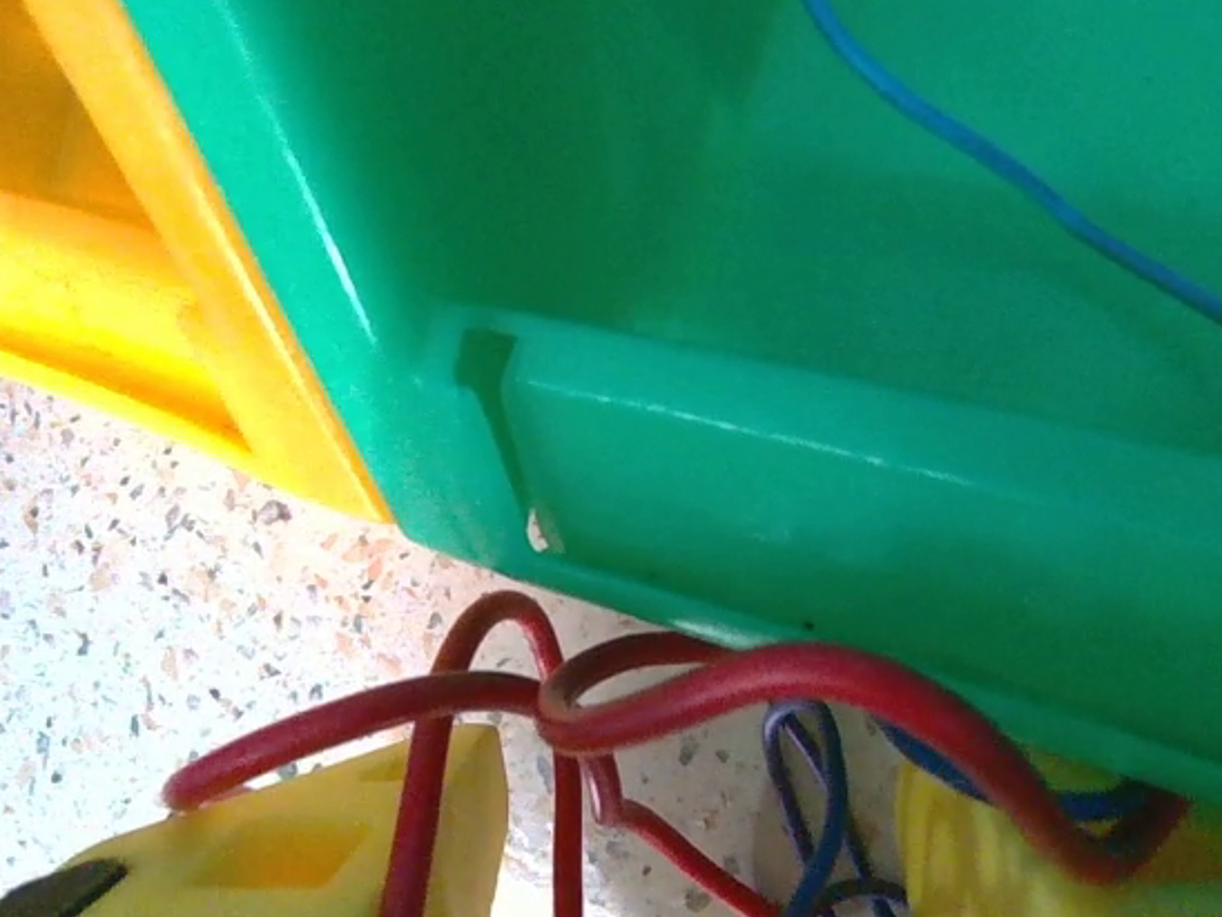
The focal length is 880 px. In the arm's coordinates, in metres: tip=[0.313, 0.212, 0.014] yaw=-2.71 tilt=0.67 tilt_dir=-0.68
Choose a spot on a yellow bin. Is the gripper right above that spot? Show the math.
Yellow bin: at (72, 246)
Going straight down, the gripper lands at: (729, 752)
Offset right in the picture ≈ -0.053 m
Offset up in the picture ≈ 0.053 m
Picture right, in the arm's axes = (cos(yaw), sin(yaw)) = (cos(-2.71), sin(-2.71)) = (-0.908, -0.418)
Picture up, in the arm's axes = (-sin(yaw), cos(yaw)) = (0.418, -0.908)
Move = offset right × picture right + offset up × picture up = -0.053 × (-0.908, -0.418) + 0.053 × (0.418, -0.908) = (0.070, -0.026) m
Target = tip + move = (0.313, 0.212) + (0.070, -0.026) = (0.383, 0.186) m
Distance to move = √(0.070² + (-0.026)²) = 0.075 m
Lined up (within 0.02 m)? 0.075 ≥ 0.02, so no
